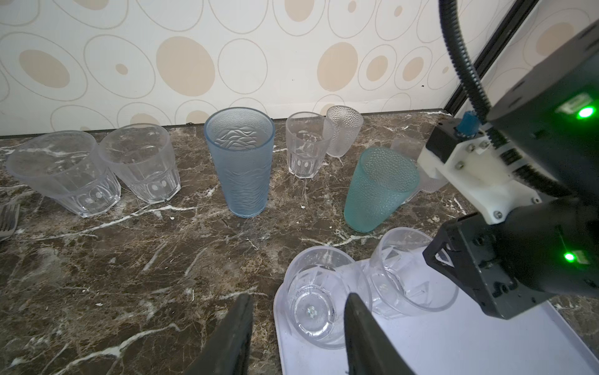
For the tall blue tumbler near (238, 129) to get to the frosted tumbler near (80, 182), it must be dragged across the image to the left.
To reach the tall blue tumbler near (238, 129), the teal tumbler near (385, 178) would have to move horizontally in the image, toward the left.
